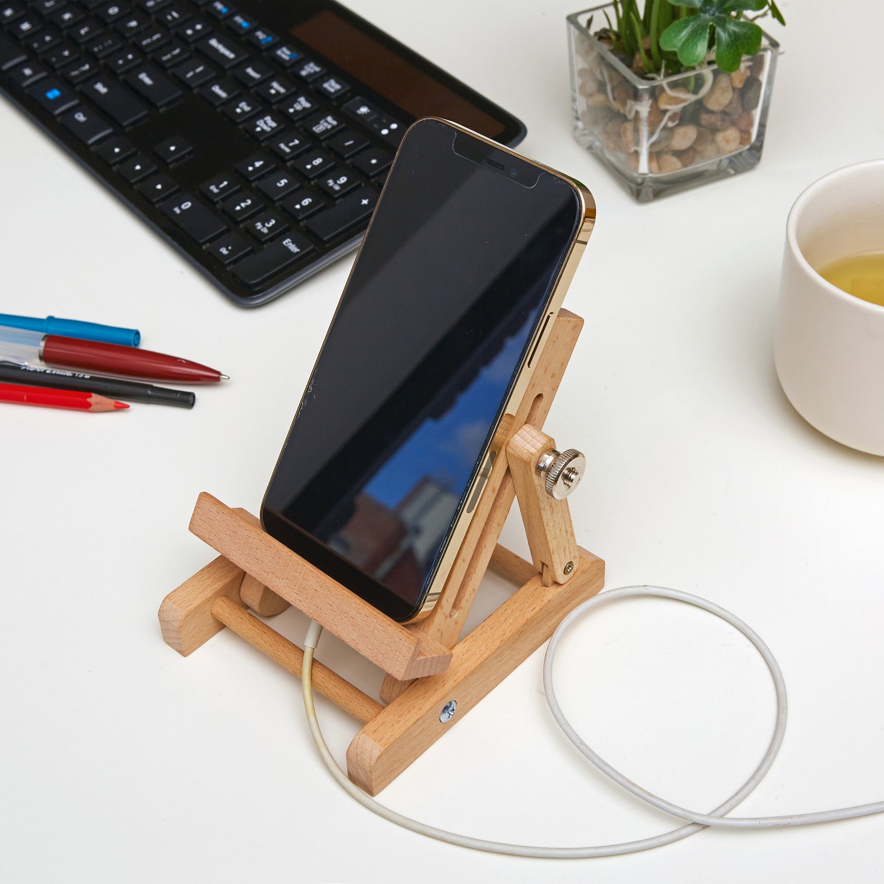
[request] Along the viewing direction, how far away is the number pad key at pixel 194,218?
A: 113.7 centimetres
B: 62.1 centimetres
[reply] B
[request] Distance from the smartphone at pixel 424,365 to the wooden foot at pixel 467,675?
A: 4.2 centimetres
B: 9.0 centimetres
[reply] B
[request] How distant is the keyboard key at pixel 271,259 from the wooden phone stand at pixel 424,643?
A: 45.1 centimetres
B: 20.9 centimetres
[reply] B
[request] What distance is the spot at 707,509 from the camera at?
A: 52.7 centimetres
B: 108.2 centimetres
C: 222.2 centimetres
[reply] A
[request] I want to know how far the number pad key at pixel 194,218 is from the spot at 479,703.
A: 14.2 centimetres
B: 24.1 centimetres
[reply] B
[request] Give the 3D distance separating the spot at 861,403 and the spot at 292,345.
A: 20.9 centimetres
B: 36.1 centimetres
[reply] A
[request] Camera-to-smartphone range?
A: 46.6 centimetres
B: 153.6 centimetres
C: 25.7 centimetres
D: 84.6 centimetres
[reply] A
